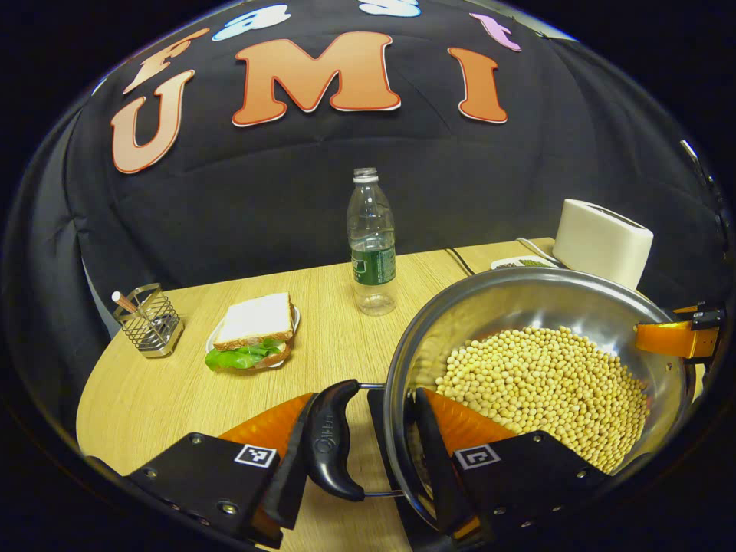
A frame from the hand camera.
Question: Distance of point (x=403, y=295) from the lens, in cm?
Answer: roughly 37.9 cm

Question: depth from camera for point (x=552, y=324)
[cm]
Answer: roughly 19.2 cm

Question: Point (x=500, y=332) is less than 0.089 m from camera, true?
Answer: nope

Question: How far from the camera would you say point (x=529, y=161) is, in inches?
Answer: roughly 18.6 in

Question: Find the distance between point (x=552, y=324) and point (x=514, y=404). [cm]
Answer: roughly 11.1 cm

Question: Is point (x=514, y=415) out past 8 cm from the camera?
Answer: yep

